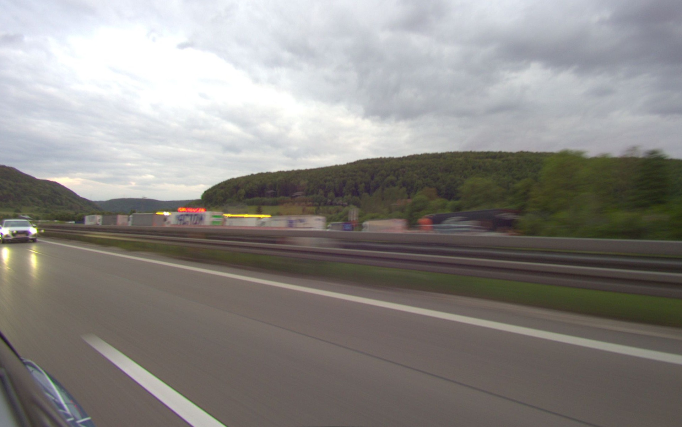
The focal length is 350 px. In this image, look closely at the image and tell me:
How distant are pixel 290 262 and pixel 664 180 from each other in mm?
97103

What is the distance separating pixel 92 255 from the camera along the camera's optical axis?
50.3ft

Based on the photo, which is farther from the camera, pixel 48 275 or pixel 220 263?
pixel 220 263

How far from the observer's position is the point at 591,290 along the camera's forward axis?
20.0ft

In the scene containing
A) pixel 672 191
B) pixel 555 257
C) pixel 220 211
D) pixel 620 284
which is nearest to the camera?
pixel 620 284

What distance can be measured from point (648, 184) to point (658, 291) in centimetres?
9450

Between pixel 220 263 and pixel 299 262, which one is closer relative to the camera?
pixel 299 262

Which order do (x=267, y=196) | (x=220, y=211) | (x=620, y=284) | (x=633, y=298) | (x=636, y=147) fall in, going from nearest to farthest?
(x=620, y=284), (x=633, y=298), (x=267, y=196), (x=220, y=211), (x=636, y=147)

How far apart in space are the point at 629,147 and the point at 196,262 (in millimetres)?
97427

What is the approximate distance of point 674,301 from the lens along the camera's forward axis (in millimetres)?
5411

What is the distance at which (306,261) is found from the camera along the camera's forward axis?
35.5ft

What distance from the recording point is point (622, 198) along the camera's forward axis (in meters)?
79.6

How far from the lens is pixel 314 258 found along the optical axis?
28.8 feet

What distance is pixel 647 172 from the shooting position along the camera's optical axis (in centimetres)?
7376

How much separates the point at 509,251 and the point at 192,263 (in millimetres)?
9675

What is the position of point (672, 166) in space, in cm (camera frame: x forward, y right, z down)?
(7314, 6947, -919)

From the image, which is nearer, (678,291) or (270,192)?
(678,291)

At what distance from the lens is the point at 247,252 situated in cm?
1076

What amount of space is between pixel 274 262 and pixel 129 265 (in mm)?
4763

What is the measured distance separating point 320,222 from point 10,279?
57448mm

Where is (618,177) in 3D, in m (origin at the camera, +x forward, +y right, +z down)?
(78.83, 62.89, -7.54)

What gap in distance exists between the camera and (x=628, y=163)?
76901 mm

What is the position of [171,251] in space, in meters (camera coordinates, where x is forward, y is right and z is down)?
(15.69, -7.26, 1.68)
